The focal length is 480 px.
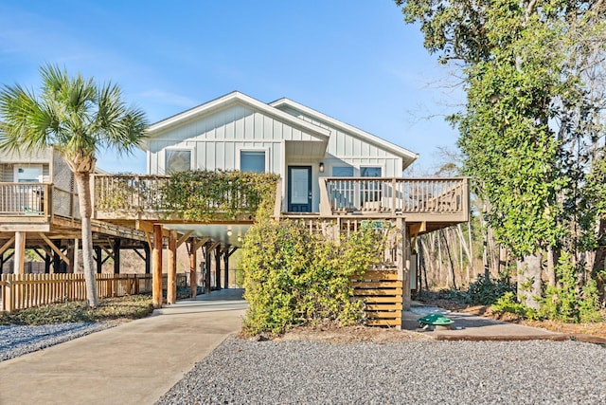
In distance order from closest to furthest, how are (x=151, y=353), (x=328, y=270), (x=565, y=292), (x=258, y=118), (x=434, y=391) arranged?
(x=434, y=391) → (x=151, y=353) → (x=328, y=270) → (x=565, y=292) → (x=258, y=118)

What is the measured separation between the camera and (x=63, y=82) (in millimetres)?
11508

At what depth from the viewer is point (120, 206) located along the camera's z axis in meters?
12.2

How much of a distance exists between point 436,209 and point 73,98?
30.4ft

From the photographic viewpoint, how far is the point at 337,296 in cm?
853

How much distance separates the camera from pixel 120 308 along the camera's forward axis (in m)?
12.3

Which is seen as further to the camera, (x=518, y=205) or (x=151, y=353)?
(x=518, y=205)

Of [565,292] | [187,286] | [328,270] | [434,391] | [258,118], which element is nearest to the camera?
[434,391]

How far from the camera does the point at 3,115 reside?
445 inches

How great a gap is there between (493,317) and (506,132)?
4.61 m

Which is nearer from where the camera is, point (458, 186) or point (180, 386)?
point (180, 386)

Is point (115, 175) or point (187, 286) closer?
point (115, 175)

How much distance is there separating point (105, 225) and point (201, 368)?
515 inches

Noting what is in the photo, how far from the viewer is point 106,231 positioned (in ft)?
58.1

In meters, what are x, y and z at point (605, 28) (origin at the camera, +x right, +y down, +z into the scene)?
(6.33, -3.62, 9.98)

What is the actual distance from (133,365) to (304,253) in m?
3.47

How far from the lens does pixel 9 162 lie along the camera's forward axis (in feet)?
61.3

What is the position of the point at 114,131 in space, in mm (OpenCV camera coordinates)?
(-4683, -1761, 11836)

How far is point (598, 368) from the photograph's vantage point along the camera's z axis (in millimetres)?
6152

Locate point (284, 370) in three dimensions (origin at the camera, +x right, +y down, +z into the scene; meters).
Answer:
(-0.23, 2.07, 5.89)

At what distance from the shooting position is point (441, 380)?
5391 millimetres

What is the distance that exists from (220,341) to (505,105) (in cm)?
886

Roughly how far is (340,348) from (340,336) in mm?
828
